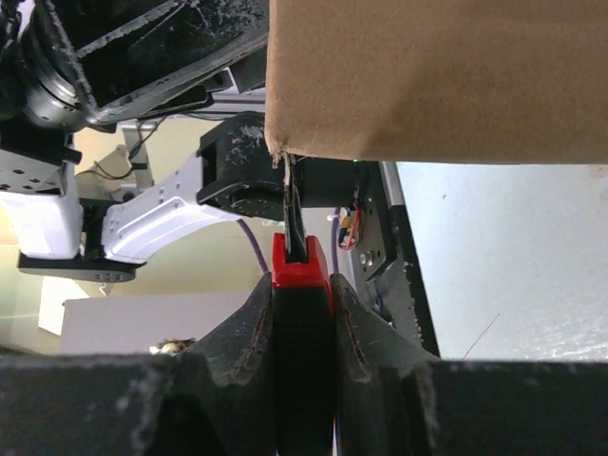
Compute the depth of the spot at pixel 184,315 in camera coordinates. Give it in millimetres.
2067 millimetres
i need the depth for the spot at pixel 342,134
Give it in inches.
3.7 inches
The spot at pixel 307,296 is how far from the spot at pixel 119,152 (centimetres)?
82.2 centimetres
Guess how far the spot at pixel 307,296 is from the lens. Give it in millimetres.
102 millimetres
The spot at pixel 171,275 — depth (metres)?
1.981 metres
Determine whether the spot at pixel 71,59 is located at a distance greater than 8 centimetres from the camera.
yes
